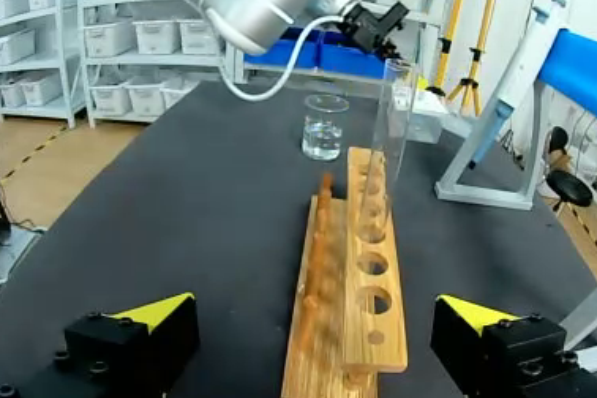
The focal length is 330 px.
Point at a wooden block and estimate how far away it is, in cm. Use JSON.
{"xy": [371, 318], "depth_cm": 17.7}
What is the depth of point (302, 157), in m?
0.499
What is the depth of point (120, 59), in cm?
182.9
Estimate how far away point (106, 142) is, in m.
1.931
